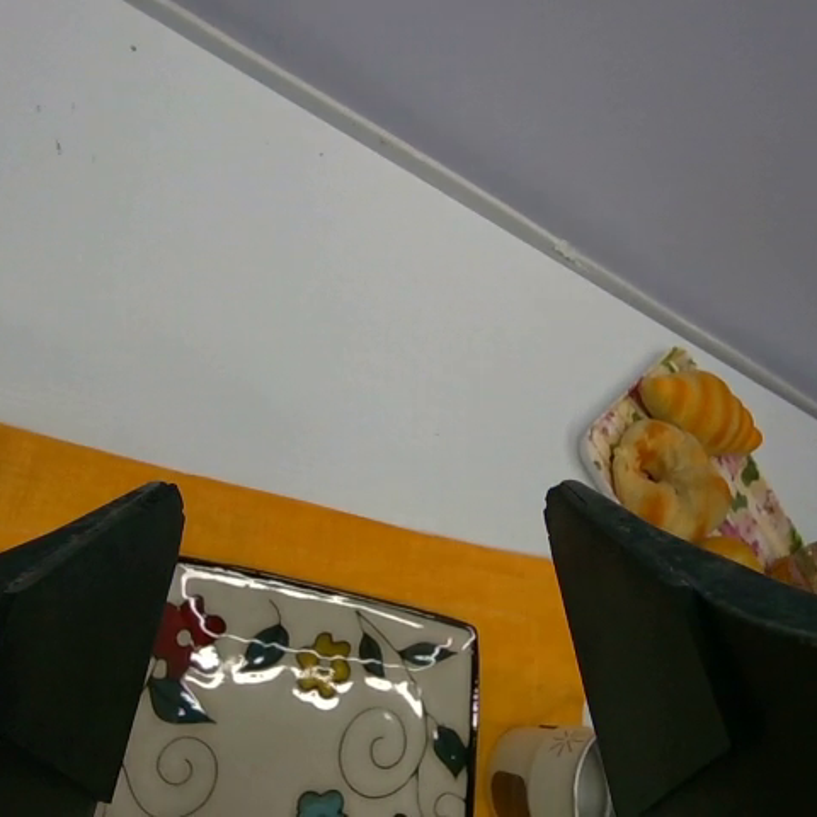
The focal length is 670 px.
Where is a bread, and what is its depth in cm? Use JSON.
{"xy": [666, 480], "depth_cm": 55.9}
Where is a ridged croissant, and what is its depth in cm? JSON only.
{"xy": [693, 400], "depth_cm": 58.9}
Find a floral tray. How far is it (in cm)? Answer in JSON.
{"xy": [756, 519], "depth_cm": 66.3}
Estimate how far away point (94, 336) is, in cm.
36.8
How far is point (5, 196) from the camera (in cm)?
36.5
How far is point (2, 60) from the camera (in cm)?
38.8
